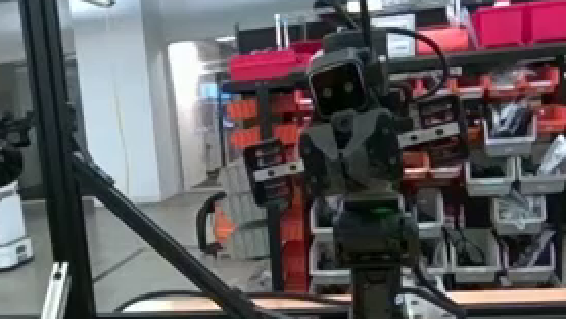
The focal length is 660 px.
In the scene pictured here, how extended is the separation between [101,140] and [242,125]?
2670 millimetres

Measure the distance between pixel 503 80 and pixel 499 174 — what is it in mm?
305

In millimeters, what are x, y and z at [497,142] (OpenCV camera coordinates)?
(673, -46, 2243)

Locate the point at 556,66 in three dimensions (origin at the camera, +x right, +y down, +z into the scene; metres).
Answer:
(0.857, -0.284, 2.286)

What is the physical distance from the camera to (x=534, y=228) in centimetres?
226.0

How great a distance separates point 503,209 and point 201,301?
5.295ft

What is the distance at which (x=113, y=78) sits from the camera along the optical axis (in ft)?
17.192

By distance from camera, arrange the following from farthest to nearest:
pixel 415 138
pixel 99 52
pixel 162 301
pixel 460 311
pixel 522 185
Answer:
pixel 99 52, pixel 522 185, pixel 162 301, pixel 460 311, pixel 415 138

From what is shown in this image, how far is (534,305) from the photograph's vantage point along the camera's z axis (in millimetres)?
785

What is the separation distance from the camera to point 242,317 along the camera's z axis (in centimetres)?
76.7

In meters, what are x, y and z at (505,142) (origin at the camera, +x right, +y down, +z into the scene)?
(0.697, -0.045, 2.239)

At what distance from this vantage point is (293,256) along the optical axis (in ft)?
9.245

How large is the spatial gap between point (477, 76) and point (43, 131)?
1808mm

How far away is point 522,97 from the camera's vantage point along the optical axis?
2.247m

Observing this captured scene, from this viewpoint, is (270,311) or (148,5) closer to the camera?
(270,311)

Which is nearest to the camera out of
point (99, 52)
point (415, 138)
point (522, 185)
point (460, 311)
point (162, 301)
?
point (415, 138)

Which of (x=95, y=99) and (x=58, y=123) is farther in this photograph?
(x=95, y=99)

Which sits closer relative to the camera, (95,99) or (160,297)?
(160,297)

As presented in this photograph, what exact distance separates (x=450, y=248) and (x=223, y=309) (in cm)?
174.1

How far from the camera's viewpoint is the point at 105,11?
523.1 cm

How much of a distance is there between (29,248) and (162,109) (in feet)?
5.204

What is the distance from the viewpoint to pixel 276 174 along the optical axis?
23.65 inches

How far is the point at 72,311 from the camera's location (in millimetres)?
771
